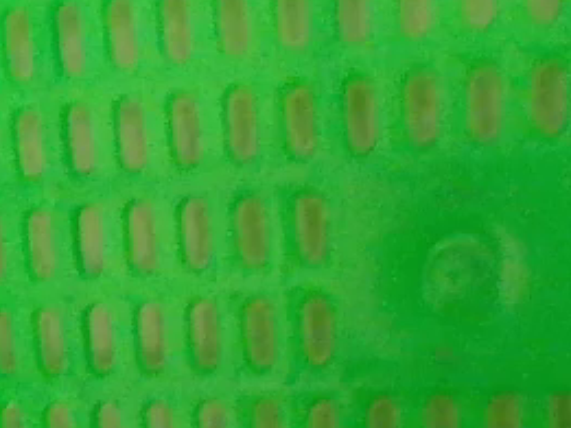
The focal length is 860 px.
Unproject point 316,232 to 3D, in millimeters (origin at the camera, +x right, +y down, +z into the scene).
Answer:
(3, 2, 95)

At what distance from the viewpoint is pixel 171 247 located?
9.9 centimetres

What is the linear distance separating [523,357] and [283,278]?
28mm

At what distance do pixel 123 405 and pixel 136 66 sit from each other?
0.130 feet

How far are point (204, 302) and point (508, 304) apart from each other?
3.4cm

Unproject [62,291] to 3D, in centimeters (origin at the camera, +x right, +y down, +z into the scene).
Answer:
(-2.6, 0.9, 10.3)

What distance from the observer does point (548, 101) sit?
0.087 meters

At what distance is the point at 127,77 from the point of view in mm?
99

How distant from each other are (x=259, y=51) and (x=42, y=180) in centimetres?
3.0

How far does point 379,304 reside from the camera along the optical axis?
0.306ft

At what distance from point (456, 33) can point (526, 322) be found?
1.22 inches

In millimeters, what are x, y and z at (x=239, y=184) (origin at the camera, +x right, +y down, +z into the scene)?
(-5, -3, 97)

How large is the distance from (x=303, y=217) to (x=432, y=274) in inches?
0.61

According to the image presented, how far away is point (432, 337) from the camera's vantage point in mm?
92

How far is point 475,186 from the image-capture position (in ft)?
0.295

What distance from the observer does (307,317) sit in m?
0.095

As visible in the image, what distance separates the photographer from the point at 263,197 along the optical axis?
0.315ft

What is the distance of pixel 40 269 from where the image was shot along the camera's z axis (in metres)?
0.104
